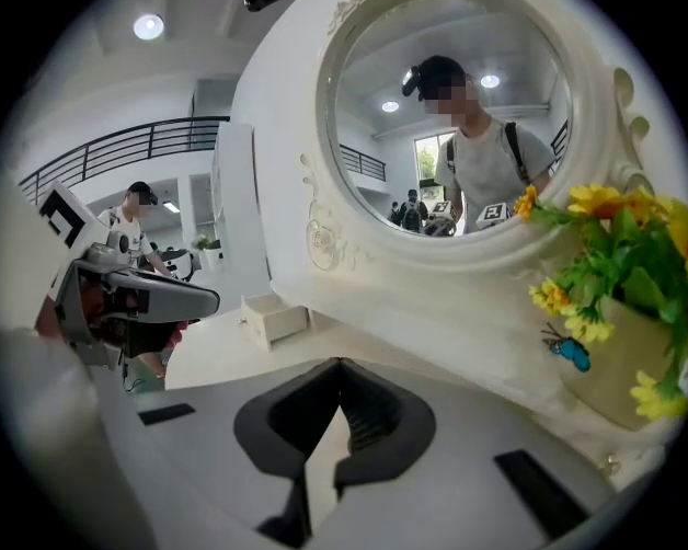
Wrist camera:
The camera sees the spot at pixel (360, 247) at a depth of 325 millimeters.
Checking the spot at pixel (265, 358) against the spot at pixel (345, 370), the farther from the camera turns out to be the spot at pixel (265, 358).
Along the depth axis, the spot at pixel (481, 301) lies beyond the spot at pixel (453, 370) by 61 millimeters.
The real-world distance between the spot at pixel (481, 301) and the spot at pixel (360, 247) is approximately 226 millimeters.
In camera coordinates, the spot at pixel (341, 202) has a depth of 311 millimeters.
